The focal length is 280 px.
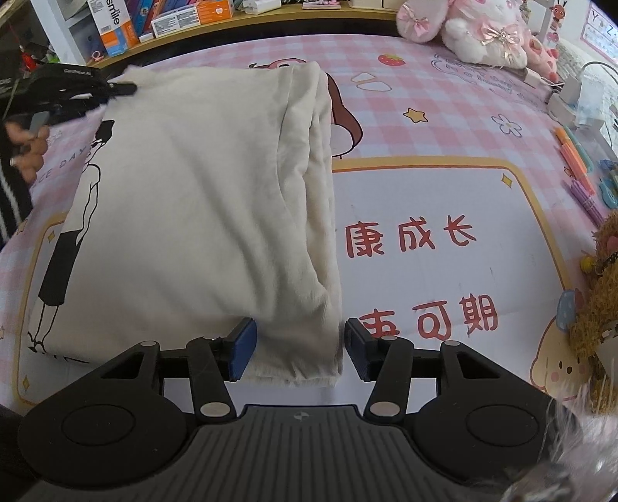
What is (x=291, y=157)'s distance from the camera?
0.193 m

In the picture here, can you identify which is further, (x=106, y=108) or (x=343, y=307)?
(x=106, y=108)

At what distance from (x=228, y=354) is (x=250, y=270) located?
2.68 inches

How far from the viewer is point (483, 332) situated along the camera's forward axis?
156 mm

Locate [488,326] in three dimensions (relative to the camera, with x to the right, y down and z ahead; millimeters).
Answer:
(125, 46, 157)

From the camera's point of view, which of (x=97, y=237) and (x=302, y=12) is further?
(x=302, y=12)

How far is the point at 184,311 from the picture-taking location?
0.517ft

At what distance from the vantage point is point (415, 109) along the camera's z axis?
10.05 inches

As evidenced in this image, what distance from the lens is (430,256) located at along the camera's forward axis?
0.182m

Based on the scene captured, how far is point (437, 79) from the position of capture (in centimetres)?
28.6

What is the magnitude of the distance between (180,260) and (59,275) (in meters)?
0.126

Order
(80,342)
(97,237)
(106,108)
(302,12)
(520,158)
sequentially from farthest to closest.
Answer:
(302,12) → (106,108) → (520,158) → (97,237) → (80,342)

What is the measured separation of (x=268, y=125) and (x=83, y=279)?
19.1cm

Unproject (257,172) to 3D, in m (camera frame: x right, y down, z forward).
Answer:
(-0.029, -0.058, 0.192)

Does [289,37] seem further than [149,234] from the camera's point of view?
Yes

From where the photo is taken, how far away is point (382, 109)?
25.5 centimetres

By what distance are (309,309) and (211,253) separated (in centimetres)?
7.5

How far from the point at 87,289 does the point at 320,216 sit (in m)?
0.178

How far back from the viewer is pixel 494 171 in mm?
213

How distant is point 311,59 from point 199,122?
19.6 cm

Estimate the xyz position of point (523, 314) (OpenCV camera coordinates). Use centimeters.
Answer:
(16.0, 4.1, 15.6)

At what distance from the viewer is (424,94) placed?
268mm

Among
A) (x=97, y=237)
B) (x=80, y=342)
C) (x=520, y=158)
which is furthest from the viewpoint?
(x=520, y=158)
